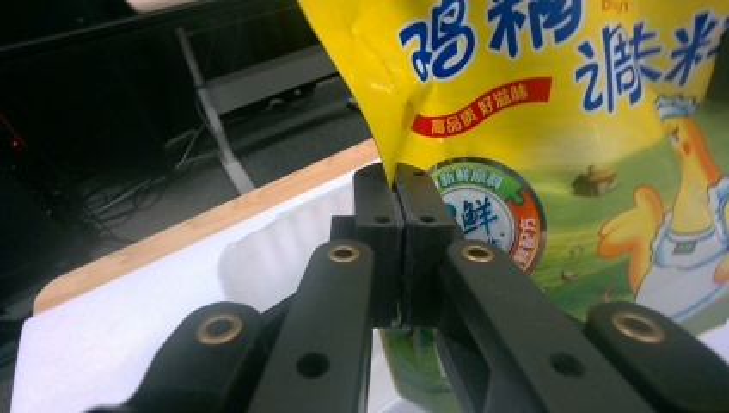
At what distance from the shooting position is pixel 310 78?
6.111 ft

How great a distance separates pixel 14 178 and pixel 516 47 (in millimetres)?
1458

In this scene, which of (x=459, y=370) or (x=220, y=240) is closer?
(x=459, y=370)

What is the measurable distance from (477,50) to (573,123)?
0.108ft

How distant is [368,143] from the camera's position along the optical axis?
491 millimetres

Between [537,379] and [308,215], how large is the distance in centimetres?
20.1

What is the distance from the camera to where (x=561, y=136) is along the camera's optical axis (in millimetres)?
102

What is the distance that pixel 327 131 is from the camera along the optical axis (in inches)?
74.20

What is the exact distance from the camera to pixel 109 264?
0.37 meters

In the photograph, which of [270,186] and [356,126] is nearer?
[270,186]

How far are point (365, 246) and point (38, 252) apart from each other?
1498mm

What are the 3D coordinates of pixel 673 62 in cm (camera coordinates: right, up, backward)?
(9.2, 4.3, -11.0)

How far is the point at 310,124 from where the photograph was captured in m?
1.95

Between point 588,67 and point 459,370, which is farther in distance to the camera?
point 588,67

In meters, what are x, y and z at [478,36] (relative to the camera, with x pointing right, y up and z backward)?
(0.032, 0.048, -0.104)

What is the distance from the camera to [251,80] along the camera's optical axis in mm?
1627

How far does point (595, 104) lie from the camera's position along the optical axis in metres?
0.10

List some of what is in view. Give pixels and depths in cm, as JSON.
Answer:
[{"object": "pouch", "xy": [551, 104], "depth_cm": 9.9}]
